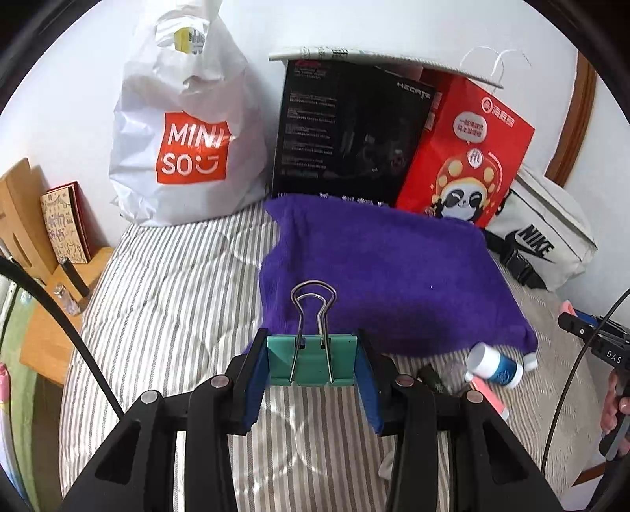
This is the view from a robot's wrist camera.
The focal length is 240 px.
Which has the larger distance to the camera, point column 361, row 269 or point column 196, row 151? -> point column 361, row 269
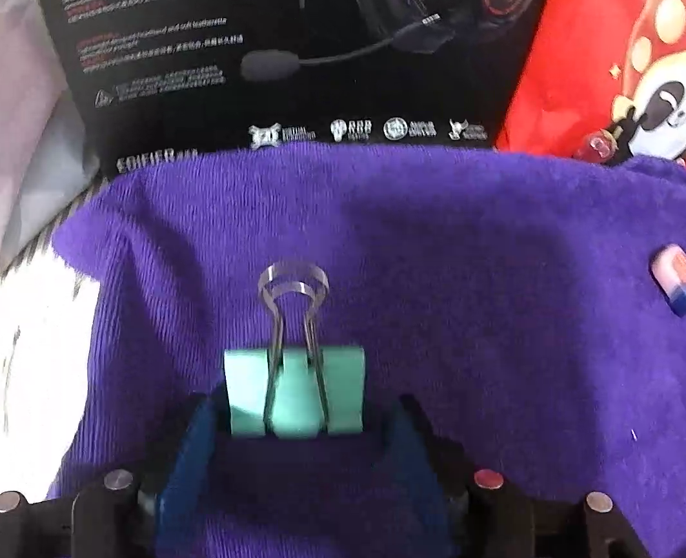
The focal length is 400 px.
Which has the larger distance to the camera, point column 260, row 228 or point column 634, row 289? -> point column 634, row 289
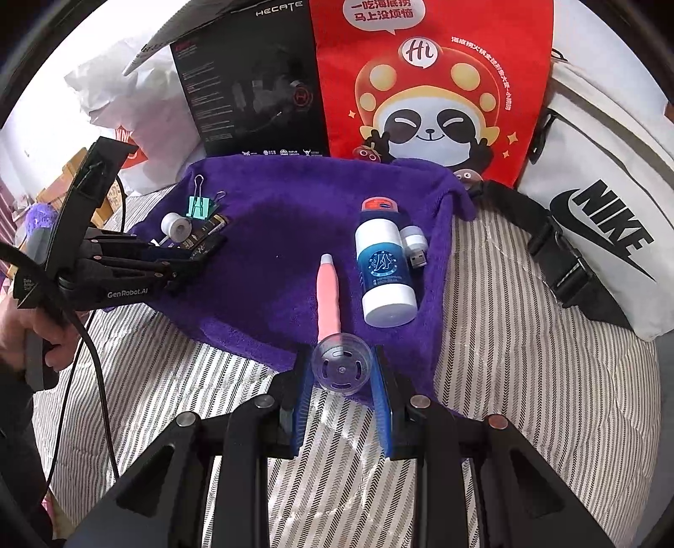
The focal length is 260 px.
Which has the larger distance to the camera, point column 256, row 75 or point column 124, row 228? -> point column 124, row 228
